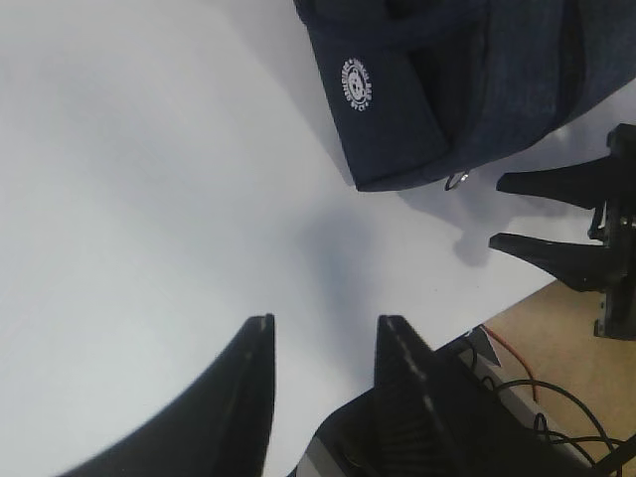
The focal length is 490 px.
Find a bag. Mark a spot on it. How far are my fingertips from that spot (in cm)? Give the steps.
Where the fingertips would meet: at (329, 366), depth ≈ 12.0 cm
Bag: at (447, 80), depth ≈ 25.3 cm
Ahead = object depth − fingertip depth = 25.3 − 12.0 = 13.3 cm
Right of the fingertips ≈ 6.4 cm
Down from the fingertips ≈ -10.8 cm
Distance = √(ahead² + right² + down²) = √(13.3² + 6.4² + (-10.8)²) = 18.3 cm
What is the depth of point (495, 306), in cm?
41.1
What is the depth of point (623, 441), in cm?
59.3
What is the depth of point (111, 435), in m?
0.331
